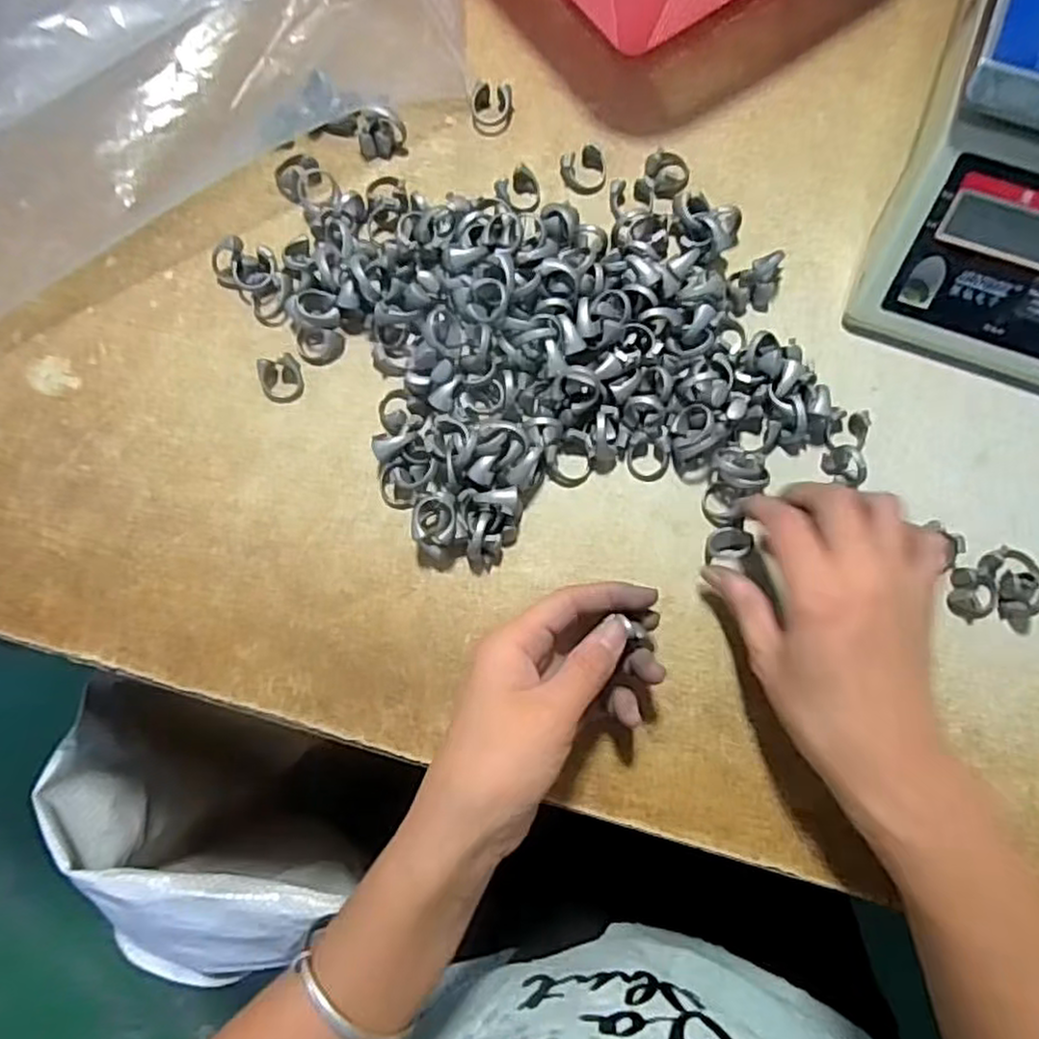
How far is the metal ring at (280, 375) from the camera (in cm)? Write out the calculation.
Opposite edges: (285, 353), (285, 403)
Real size ≈ 2.7 cm
Size in the image = 403 - 353 = 50 px
Focal length ≈ 710 px
Depth = focal length × real size / size in the image = 710 × 2.7 / 50 = 38.3 cm
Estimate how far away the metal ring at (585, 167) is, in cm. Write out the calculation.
Opposite edges: (586, 144), (586, 196)
Real size ≈ 3.0 cm
Size in the image = 196 - 144 = 52 px
Depth = focal length × real size / size in the image = 710 × 3.0 / 52 = 41.0 cm
